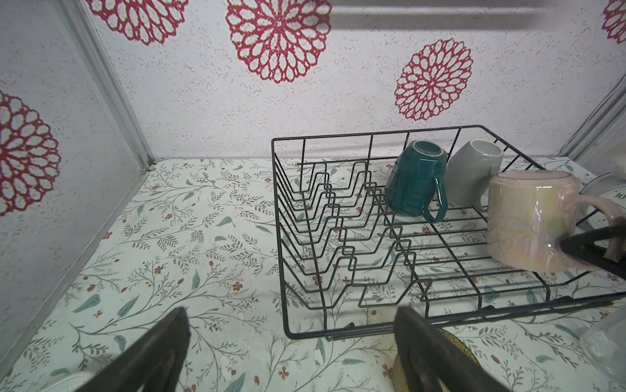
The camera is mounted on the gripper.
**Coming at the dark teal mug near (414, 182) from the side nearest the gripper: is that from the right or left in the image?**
left

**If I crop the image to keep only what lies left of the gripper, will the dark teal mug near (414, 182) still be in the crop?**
no

